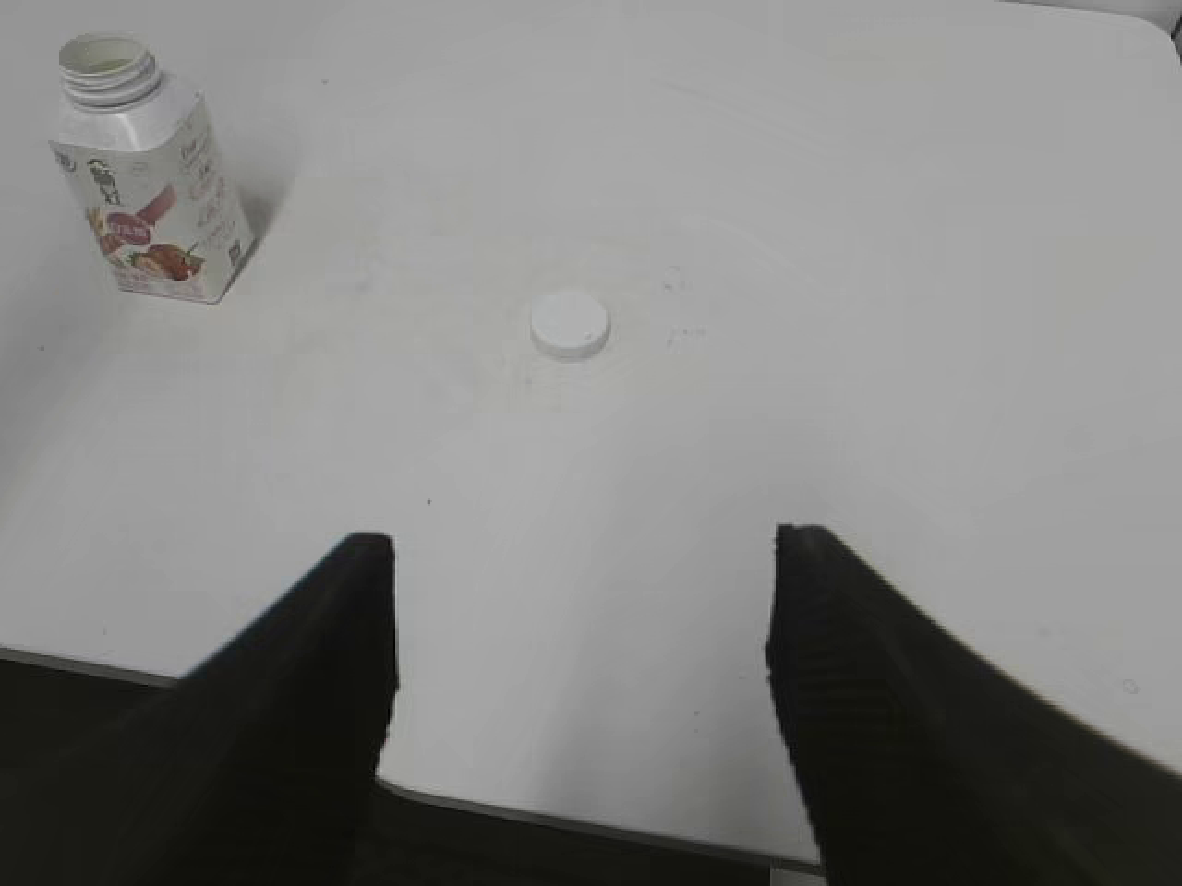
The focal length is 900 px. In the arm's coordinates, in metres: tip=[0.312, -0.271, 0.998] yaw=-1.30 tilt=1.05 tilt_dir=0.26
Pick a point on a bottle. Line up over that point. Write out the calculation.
Bottle: pixel (137, 148)
Going straight down, the gripper lands at: (562, 870)
Gap right in the picture ≈ -0.162 m
Gap up in the picture ≈ 0.236 m
Picture right, in the arm's axes = (cos(yaw), sin(yaw)) = (cos(-1.30), sin(-1.30)) = (0.267, -0.964)
Picture up, in the arm's axes = (-sin(yaw), cos(yaw)) = (0.964, 0.267)
Move = gap right * picture right + gap up * picture up = -0.162 * (0.267, -0.964) + 0.236 * (0.964, 0.267) = (0.184, 0.219) m
Target = tip + move = (0.312, -0.271) + (0.184, 0.219) = (0.496, -0.052) m
Length of the move = sqrt(0.184^2 + 0.219^2) = 0.286 m
Lined up already (within 0.02 m)? 0.286 >= 0.02, so no
